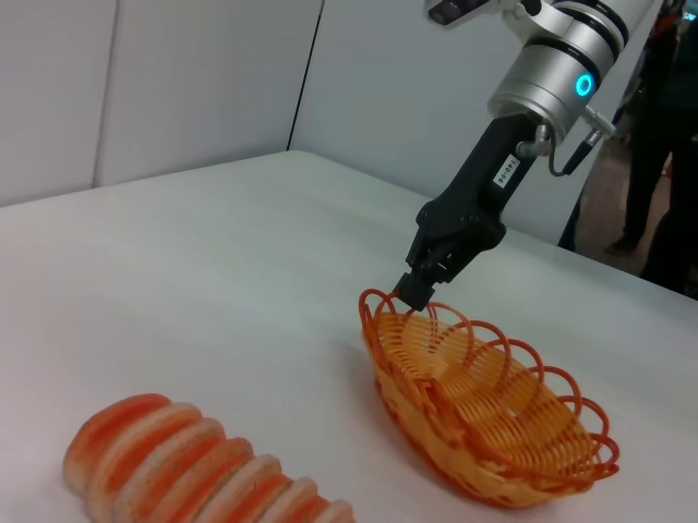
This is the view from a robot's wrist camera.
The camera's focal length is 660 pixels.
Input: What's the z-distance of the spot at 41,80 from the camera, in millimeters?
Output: That's 487mm.
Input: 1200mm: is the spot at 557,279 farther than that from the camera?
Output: No
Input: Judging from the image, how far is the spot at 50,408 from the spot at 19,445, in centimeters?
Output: Estimated: 2.8cm.
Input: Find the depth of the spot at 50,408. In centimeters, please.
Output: 31.1cm or so.
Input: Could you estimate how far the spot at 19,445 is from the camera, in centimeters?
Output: 28.5cm or so.
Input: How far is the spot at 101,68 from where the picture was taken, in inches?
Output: The depth is 21.1in.
